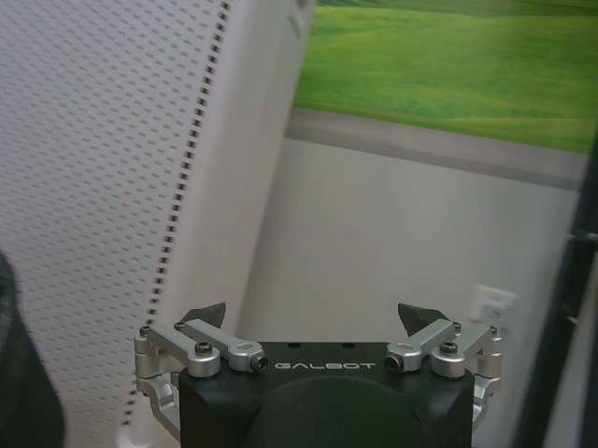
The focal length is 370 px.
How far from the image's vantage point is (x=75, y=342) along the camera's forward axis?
49.2 cm

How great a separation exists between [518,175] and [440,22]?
416 millimetres

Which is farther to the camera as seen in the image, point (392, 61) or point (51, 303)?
point (392, 61)

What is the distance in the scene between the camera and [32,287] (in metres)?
0.511

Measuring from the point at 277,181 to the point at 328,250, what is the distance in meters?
0.228

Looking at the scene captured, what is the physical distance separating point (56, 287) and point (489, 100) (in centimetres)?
94.4

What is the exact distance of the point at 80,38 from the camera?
503 mm

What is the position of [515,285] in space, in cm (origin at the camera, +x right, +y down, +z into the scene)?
(50.5, 13.1, 83.1)

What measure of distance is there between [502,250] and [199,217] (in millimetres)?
705

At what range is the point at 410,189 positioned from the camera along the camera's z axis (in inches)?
35.29

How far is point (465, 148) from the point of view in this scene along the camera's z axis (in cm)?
86.6

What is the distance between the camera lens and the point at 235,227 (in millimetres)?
596

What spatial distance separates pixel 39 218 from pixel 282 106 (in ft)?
1.403

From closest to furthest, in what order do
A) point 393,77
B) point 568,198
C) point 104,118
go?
point 104,118, point 568,198, point 393,77

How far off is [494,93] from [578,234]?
0.376m

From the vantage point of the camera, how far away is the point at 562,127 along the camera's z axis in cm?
81.5

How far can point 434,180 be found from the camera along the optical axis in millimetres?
883

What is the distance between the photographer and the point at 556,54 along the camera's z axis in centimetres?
82.2

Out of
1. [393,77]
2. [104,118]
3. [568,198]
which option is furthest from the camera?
[393,77]

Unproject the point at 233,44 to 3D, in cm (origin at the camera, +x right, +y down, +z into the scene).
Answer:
(-7.9, -23.6, 46.8)

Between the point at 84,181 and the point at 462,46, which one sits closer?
the point at 84,181

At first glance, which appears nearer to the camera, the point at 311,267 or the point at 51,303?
the point at 51,303

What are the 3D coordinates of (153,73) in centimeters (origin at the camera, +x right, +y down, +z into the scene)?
(-18.3, -20.2, 47.5)
